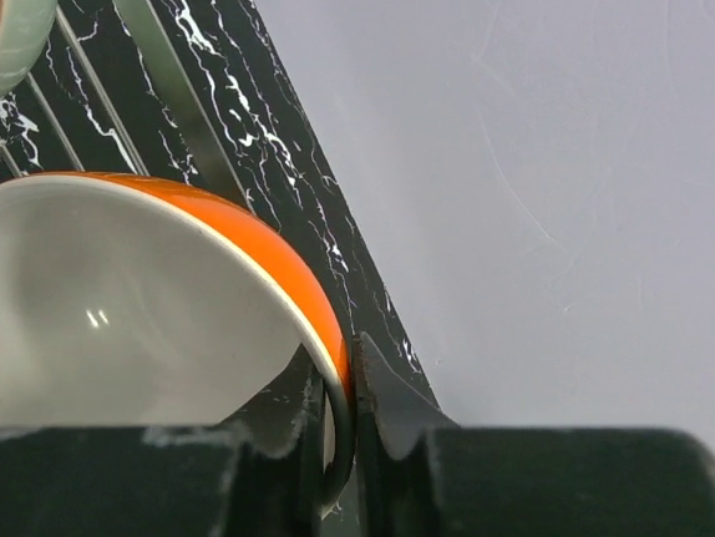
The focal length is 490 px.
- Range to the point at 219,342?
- 150 mm
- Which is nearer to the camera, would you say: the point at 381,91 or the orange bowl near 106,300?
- the orange bowl near 106,300
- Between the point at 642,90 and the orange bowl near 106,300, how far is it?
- 417 mm
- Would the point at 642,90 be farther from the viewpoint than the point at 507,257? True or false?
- false
